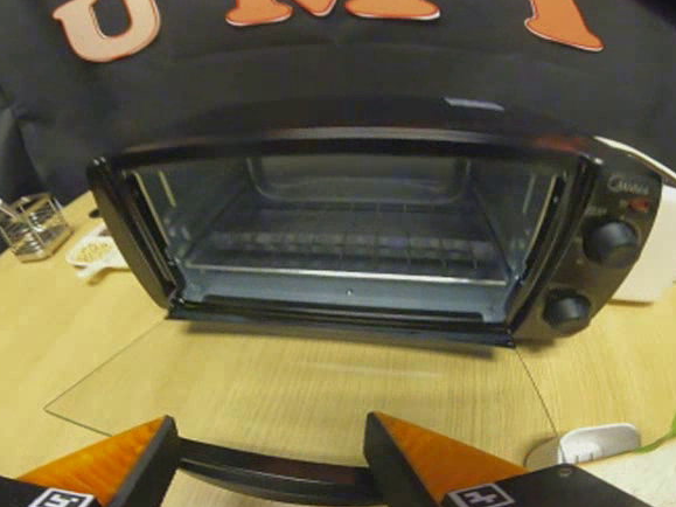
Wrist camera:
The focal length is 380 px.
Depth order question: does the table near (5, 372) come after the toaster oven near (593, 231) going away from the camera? yep
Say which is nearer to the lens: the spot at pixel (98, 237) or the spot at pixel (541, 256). the spot at pixel (541, 256)
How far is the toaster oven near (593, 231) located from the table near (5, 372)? approximately 61.0 cm
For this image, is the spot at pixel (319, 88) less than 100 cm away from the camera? yep
